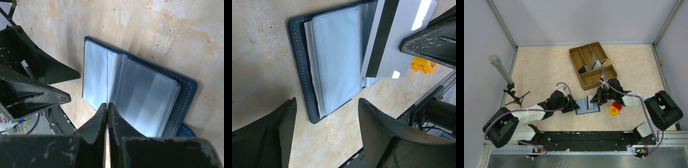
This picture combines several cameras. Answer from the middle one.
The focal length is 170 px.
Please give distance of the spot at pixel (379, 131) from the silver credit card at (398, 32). 11.8 centimeters
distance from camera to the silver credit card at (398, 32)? 17.3 centimeters
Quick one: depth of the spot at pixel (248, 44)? 10.8 centimeters
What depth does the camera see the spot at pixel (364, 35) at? 18.2 centimeters
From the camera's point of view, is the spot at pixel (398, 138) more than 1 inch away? yes
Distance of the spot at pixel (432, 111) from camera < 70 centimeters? yes
